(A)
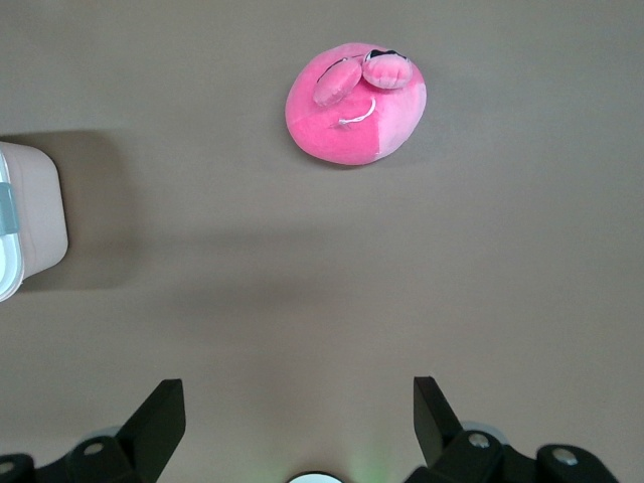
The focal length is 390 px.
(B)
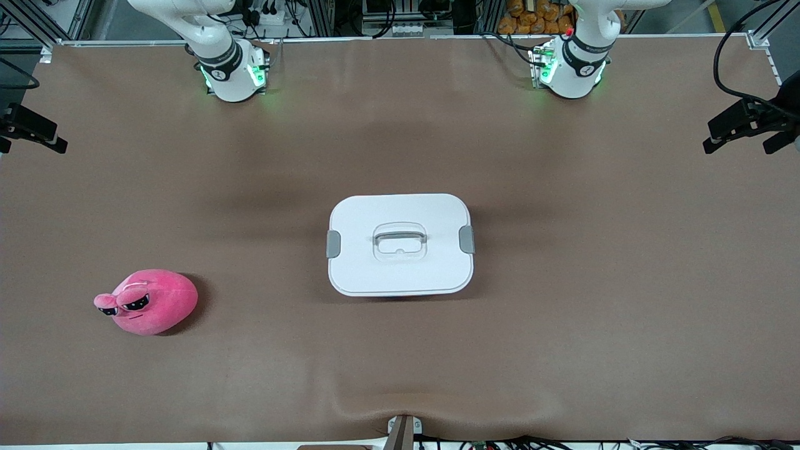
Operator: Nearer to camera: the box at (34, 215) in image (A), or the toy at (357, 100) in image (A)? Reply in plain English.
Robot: The nearer to the camera, of the box at (34, 215) in image (A) and the toy at (357, 100) in image (A), is the toy.
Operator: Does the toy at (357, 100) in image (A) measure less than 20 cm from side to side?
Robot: Yes.
